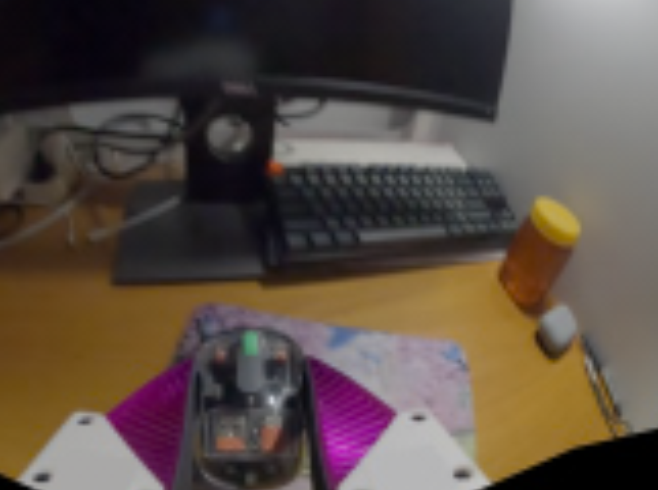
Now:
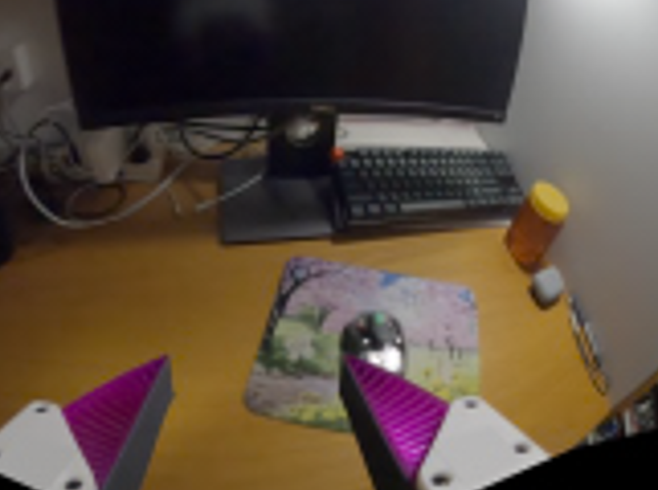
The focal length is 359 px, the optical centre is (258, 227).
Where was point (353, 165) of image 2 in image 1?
[295, 183]
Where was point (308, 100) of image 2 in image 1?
[218, 75]
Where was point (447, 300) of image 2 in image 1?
[427, 362]
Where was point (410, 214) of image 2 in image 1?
[372, 246]
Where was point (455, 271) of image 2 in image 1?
[437, 321]
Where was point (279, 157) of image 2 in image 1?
[200, 174]
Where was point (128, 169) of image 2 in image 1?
[29, 189]
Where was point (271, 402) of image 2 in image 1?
out of view
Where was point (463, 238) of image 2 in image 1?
[445, 278]
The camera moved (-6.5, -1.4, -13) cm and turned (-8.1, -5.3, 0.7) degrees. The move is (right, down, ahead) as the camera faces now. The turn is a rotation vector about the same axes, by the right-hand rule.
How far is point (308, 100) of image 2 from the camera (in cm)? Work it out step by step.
Same point in image 1: (218, 75)
Lens distortion: too large to triangulate
Depth by eye ≈ 37.2 cm
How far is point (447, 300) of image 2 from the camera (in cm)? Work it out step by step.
Same point in image 1: (427, 362)
Lens distortion: too large to triangulate
Depth by eye ≈ 41.6 cm
